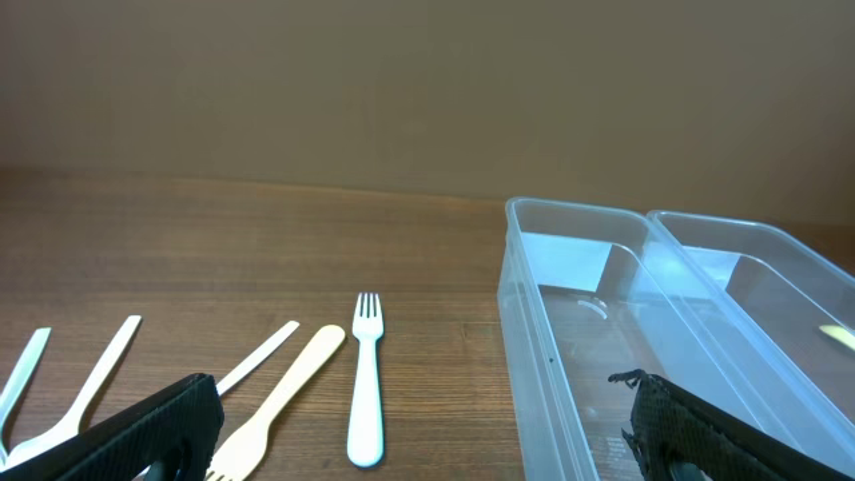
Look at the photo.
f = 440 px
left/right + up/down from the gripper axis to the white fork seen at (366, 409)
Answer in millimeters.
left by 41 millimeters, then down by 157 millimeters
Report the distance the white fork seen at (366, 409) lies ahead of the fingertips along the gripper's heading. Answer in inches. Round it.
6 inches
